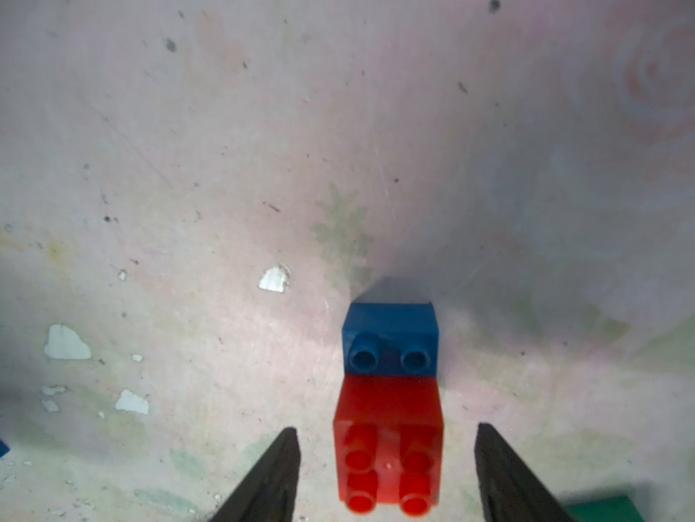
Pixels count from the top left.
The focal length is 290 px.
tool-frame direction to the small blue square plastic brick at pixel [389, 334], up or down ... up
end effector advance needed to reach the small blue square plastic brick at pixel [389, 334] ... 12 millimeters
